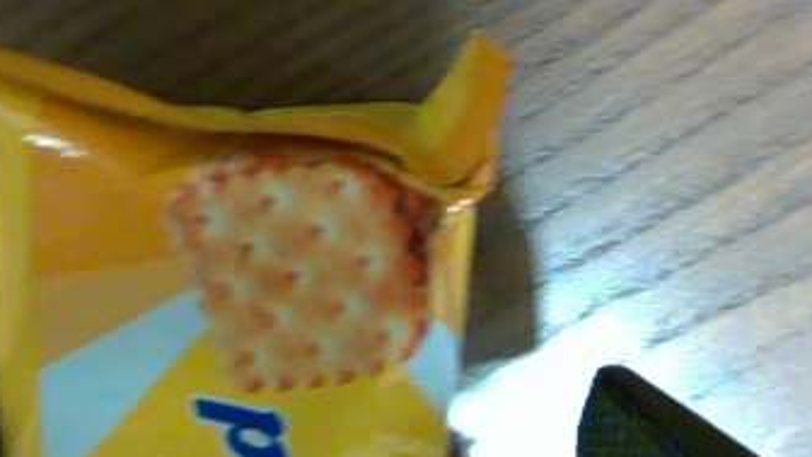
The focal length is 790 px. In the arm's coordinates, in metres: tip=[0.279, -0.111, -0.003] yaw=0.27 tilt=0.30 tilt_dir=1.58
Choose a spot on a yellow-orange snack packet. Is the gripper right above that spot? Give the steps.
Yellow-orange snack packet: pixel (230, 245)
Where the gripper would land: (289, 404)
Offset right in the image: about -0.007 m
Offset up in the image: about 0.025 m
Image right, in the arm's axes = (cos(yaw), sin(yaw)) = (cos(0.27), sin(0.27)) = (0.964, 0.267)
Image up, in the arm's axes = (-sin(yaw), cos(yaw)) = (-0.267, 0.964)
Move = offset right * image right + offset up * image up = -0.007 * (0.964, 0.267) + 0.025 * (-0.267, 0.964) = (-0.013, 0.022) m
Target = tip + move = (0.279, -0.111) + (-0.013, 0.022) = (0.266, -0.089) m
Length of the move = sqrt((-0.013)^2 + 0.022^2) = 0.026 m
Lined up (within 0.02 m)? 0.026 >= 0.02, so no
